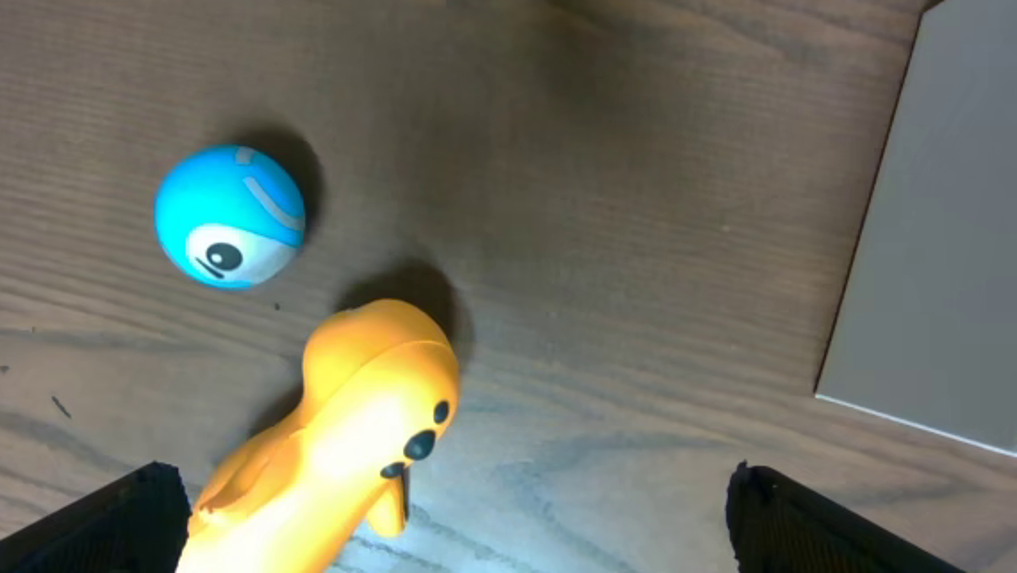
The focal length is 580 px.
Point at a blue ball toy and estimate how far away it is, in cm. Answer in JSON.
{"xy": [229, 200], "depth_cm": 21.8}
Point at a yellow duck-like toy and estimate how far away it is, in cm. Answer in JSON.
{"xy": [313, 477], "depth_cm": 21.0}
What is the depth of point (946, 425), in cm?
18.7
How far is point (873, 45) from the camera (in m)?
0.268
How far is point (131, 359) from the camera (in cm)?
27.6
